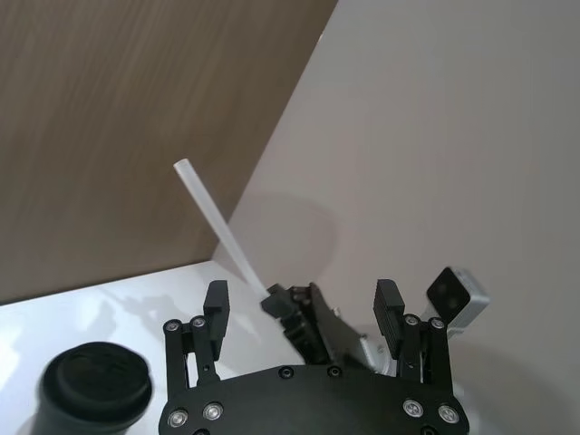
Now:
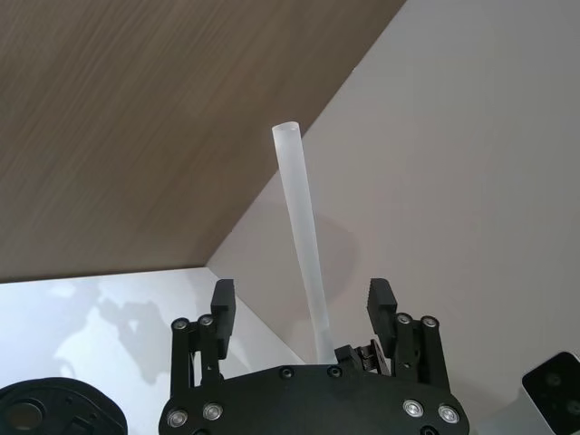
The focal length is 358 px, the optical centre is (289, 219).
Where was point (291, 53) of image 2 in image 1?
[242, 65]
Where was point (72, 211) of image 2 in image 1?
[86, 230]
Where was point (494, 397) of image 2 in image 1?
[472, 328]
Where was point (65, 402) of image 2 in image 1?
[104, 355]
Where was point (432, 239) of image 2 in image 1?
[399, 201]
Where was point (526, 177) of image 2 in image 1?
[469, 132]
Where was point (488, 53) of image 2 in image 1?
[420, 27]
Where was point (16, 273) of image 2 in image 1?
[53, 285]
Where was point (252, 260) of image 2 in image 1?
[250, 247]
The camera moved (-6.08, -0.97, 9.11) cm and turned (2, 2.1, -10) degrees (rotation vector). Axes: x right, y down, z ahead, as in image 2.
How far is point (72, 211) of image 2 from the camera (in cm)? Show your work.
Match in image 1: (86, 230)
Lens distortion: small
Corrected for the turn = (86, 230) rotated by (-2, -2.1, 10) degrees = (68, 205)
Parallax in y = 205 - 211 = -6 px, too small to triangulate
Depth ≈ 40.3 cm
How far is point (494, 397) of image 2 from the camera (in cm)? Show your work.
Match in image 1: (472, 328)
Lens distortion: small
Corrected for the turn = (472, 328) rotated by (-2, -2.1, 10) degrees = (435, 369)
Parallax in x = 435 - 494 = -59 px
Pixels from centre = 435 - 289 = 146 px
Depth = (focal length * move right - pixels from centre * move ahead) / parallax = (358 * (-6.08) - 146 * 9.11) / (-59) = (-2176.64 - 1330.06) / (-59) = -3506.7 / (-59) = 59.4 cm
